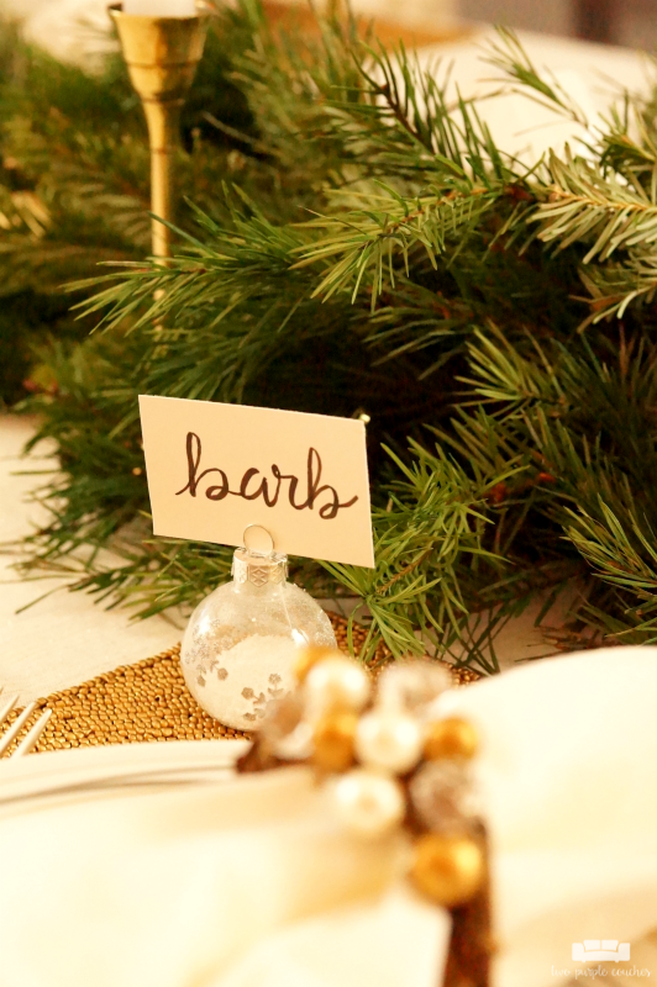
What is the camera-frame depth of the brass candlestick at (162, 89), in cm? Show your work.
Edges: (158, 0), (158, 257)
Actual size parallel to the image plane ≈ 13.3 cm
Size in the image = 257 - 0 = 257 px
Focal length ≈ 980 px
Distance from the camera = focal length · actual size / size in the image = 980 · 13.3 / 257 = 50.7 cm
